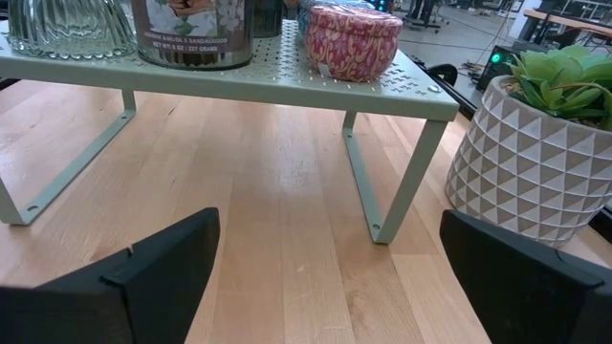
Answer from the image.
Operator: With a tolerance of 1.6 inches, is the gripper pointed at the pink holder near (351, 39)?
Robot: no
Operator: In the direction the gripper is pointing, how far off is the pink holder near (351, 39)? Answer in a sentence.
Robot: Along the gripper's pointing direction, the pink holder near (351, 39) lies ahead of the fingertips by 4 inches.
